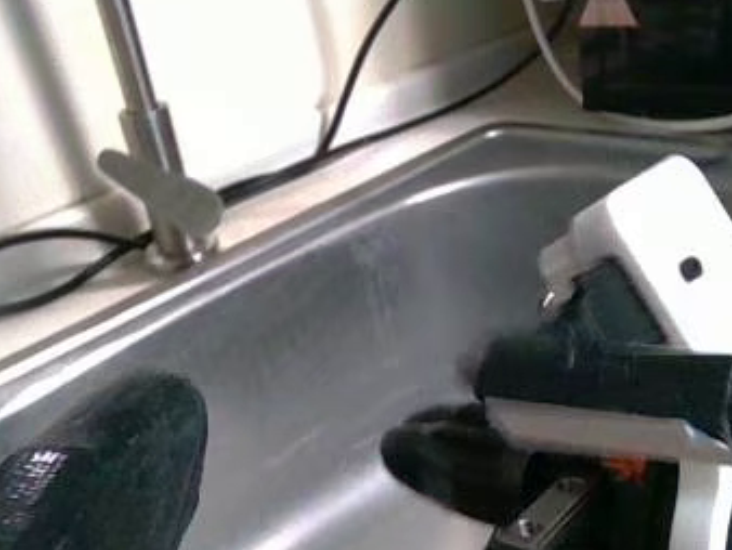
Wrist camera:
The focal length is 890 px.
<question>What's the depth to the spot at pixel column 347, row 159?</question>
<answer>25.5 in</answer>
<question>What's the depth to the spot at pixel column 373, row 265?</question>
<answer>22.1 in</answer>
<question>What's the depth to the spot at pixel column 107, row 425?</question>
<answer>3.3 in</answer>
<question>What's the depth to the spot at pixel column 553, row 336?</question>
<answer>6.4 in</answer>
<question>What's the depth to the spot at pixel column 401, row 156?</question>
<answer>25.1 in</answer>
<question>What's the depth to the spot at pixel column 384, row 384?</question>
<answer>22.9 in</answer>
